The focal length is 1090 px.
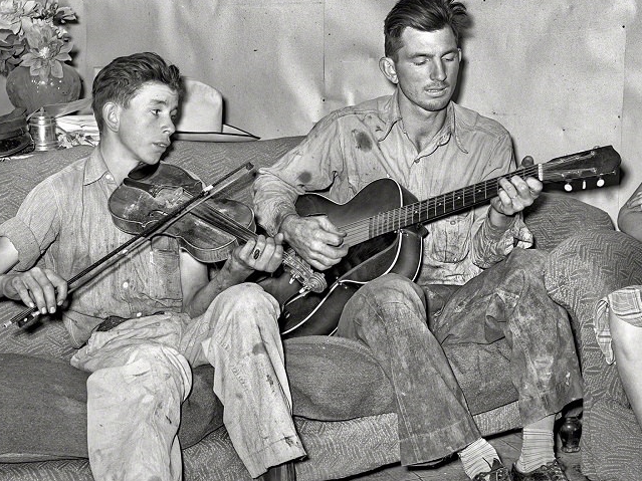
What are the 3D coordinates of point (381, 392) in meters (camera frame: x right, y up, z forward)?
(0.14, -0.36, 2.60)

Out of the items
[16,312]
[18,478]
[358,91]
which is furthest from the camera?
[358,91]

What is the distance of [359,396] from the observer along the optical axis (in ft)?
8.44

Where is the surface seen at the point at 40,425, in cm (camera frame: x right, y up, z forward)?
(-58, -38, 228)

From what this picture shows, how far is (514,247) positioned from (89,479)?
3.93ft

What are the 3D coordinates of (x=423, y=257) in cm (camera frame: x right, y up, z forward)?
(28, -5, 296)

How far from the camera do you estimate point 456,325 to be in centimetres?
274

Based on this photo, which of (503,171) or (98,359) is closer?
(98,359)

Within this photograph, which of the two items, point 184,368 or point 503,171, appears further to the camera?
point 503,171

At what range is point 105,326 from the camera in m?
2.61

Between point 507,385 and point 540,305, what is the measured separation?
9.2 inches

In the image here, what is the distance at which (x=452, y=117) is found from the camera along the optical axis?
3.04 metres

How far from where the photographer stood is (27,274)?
7.58 ft

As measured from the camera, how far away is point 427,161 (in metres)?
2.99

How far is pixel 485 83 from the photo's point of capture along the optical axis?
373cm

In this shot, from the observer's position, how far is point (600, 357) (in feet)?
8.45

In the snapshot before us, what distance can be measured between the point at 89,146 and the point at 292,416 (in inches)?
38.7

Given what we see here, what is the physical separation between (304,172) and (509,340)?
2.45 feet

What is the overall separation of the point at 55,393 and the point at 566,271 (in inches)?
48.4

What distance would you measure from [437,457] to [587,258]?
2.02 ft

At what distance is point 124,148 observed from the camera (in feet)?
8.73

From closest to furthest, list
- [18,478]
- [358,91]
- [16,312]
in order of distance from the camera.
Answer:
[18,478] → [16,312] → [358,91]

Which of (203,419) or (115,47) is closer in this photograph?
(203,419)
